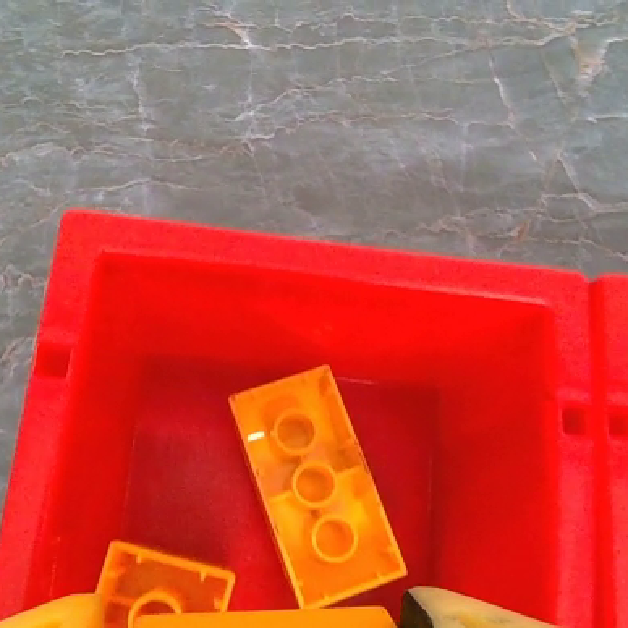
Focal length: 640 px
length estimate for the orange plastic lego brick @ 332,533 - 64 millimeters
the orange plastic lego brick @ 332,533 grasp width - 31 millimeters
